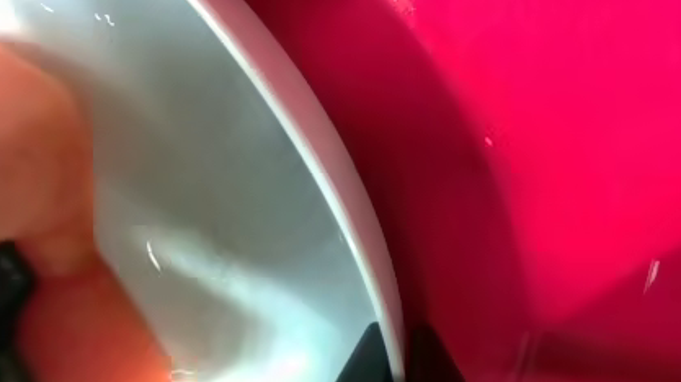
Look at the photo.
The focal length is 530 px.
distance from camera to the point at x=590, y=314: 8.1 cm
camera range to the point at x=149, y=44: 9.2 cm
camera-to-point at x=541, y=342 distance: 8.7 cm
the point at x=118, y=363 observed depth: 12.2 cm
